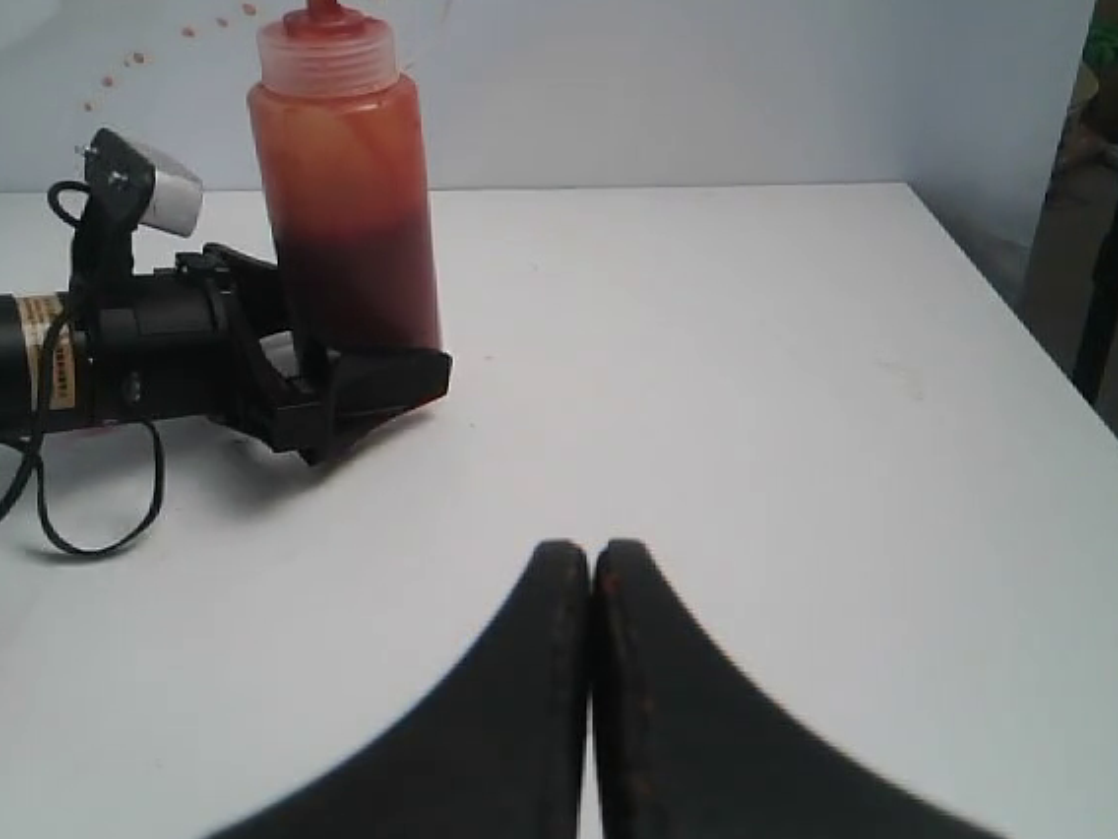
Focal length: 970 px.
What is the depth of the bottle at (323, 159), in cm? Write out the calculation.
Actual span: about 7.3 cm
Edges: (260, 167), (424, 147)
Span in pixels = sqrt((424 - 260)^2 + (167 - 147)^2) = 165 px
Depth = focal length * actual span / span in pixels = 970 * 7.3 / 165 = 42.9 cm
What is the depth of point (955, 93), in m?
0.658
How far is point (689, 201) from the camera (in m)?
0.682
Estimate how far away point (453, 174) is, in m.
0.699
